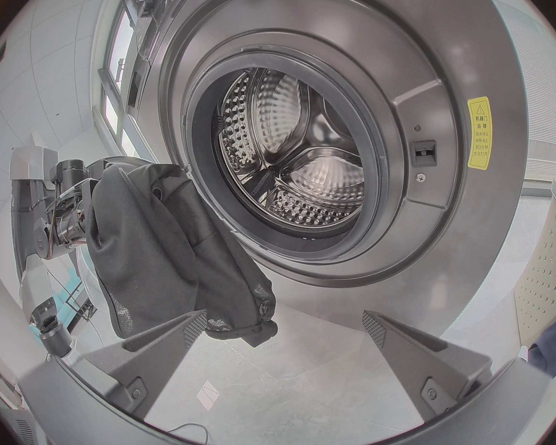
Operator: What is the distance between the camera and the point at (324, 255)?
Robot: 25.7 cm.
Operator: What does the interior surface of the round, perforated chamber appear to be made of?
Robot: Shiny metal
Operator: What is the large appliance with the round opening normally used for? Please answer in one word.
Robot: Laundry
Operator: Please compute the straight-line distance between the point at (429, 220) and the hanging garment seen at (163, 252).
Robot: 25.9 cm.
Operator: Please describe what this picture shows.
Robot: The picture shows a robotic gripper holding a dark cloth item beside the open front of a washing machine, with the two jaws of another gripper visible in the foreground.
